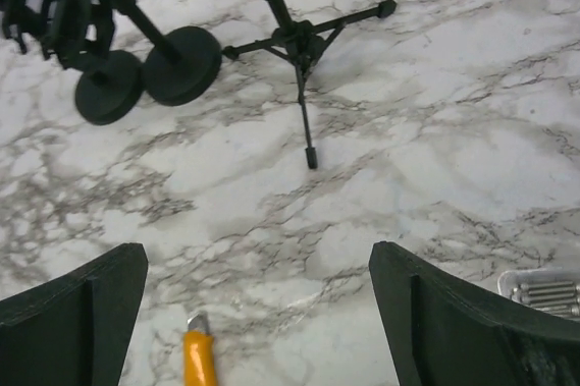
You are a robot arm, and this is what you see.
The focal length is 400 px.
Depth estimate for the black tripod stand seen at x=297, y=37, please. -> I'd say 37.5 cm.
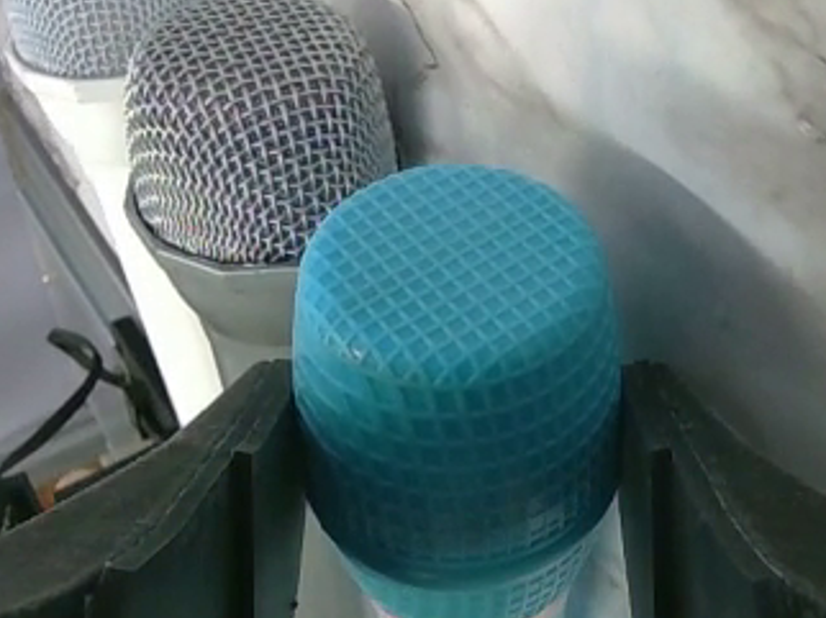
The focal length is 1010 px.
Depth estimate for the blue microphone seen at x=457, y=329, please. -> I'd say 11.2 cm.
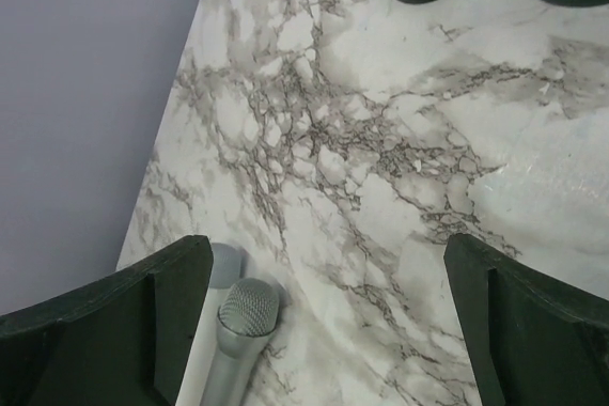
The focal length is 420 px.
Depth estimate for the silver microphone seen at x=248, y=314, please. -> I'd say 32.0 cm.
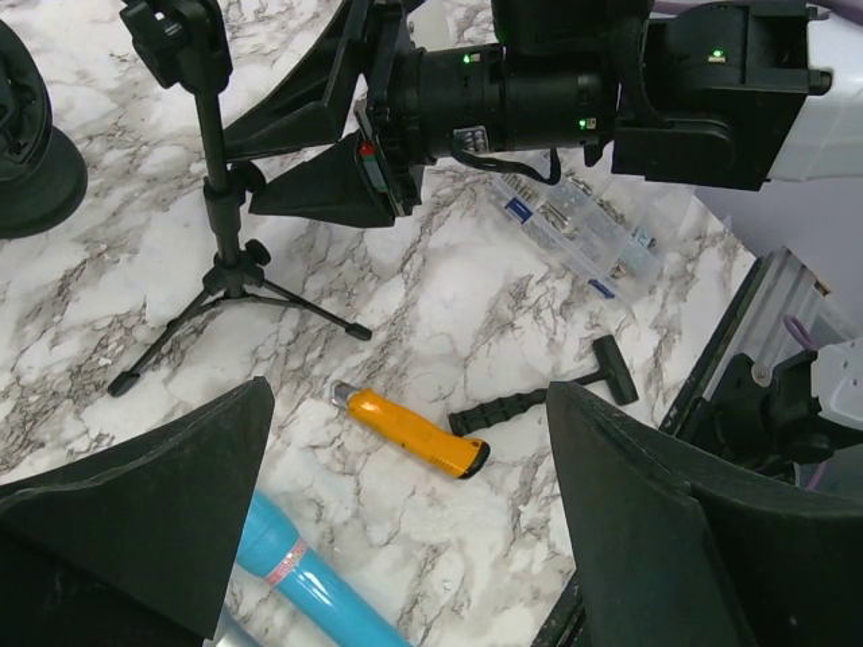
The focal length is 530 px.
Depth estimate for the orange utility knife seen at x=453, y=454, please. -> I'd say 43.8 cm.
